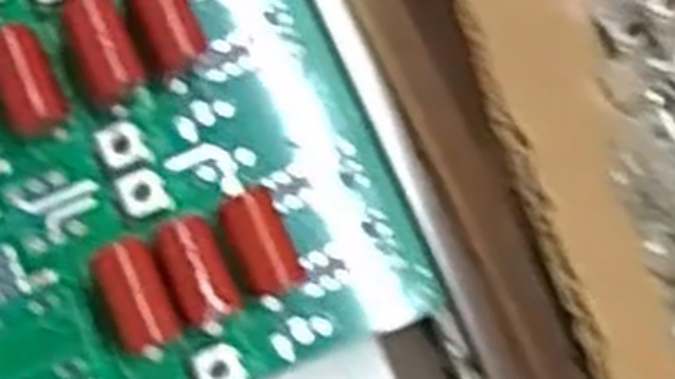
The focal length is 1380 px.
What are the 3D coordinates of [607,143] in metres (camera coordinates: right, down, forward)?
(0.063, -0.011, 0.339)

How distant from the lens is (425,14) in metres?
0.359

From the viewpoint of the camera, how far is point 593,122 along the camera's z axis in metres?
0.338

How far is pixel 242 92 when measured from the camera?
367 millimetres

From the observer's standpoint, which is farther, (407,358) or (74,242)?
(407,358)

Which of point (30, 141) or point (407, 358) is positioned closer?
point (30, 141)

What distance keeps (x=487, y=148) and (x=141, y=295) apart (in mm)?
95

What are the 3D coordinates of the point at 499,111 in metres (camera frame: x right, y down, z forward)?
(0.035, -0.017, 0.311)

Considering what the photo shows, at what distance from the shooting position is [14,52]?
339mm

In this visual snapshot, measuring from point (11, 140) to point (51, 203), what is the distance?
0.020 metres

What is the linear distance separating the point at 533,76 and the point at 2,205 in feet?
0.450

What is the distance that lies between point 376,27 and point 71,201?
3.62 inches

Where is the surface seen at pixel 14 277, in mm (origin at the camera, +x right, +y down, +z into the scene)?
(-82, 23, 349)

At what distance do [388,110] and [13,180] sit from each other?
0.100 m

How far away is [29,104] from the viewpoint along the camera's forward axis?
342 mm

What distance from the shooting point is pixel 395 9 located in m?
0.362

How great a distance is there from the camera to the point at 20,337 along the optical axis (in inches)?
13.64

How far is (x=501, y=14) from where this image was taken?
1.064 feet

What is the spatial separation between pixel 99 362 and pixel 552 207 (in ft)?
0.394

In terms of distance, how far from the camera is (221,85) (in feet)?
1.198
